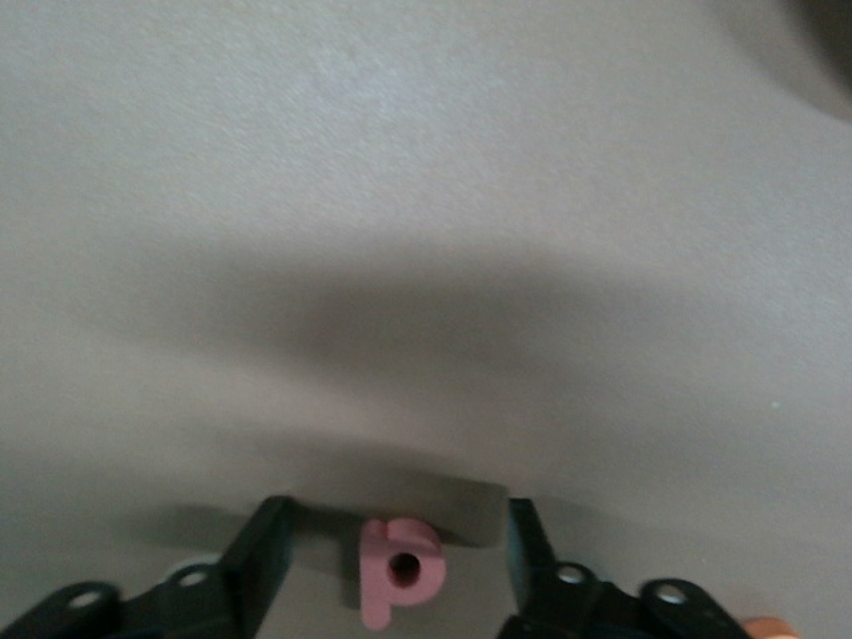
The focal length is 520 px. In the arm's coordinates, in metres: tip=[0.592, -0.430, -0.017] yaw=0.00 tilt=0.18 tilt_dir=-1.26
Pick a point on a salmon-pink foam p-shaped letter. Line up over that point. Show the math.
Salmon-pink foam p-shaped letter: pixel (404, 566)
Spot straight below the gripper: (397, 520)
Error right in the picture ~ 0.001 m
Error up in the picture ~ -0.010 m
Picture right, in the arm's axes = (cos(yaw), sin(yaw)) = (cos(0.00), sin(0.00)) = (1.000, 0.000)
Picture up, in the arm's axes = (-sin(yaw), cos(yaw)) = (0.000, 1.000)
Move = error right * picture right + error up * picture up = 0.001 * (1.000, 0.000) + (-0.010) * (0.000, 1.000) = (0.001, -0.010) m
New position = tip + move = (0.592, -0.430) + (0.001, -0.010) = (0.593, -0.440) m
Distance to move = sqrt(0.001**2 + (-0.010)**2) = 0.010 m
Lined up already (within 0.02 m)? 0.010 < 0.02, so yes
